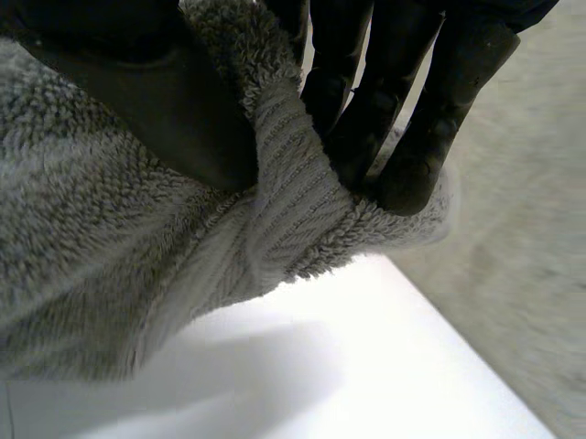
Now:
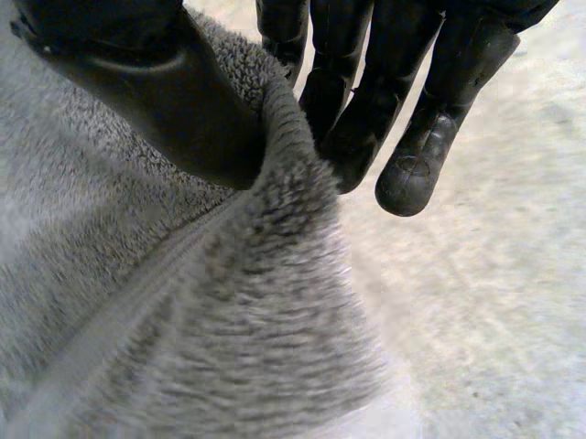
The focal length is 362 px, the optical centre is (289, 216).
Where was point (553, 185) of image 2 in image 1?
out of view
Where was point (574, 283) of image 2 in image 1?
out of view
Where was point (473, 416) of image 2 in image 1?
out of view
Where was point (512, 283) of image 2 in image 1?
out of view
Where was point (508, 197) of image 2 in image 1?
out of view
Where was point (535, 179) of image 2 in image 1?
out of view
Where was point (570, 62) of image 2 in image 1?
out of view
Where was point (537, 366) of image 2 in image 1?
out of view
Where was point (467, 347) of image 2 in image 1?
out of view
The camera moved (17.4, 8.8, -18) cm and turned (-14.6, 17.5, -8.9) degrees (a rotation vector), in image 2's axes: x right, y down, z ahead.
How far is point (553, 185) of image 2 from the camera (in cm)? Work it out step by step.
Match in image 1: out of view, so can't triangulate
Estimated depth ≈ 57.0 cm
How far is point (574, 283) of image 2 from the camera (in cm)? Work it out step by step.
Match in image 1: out of view, so can't triangulate
Estimated depth ≈ 56.9 cm
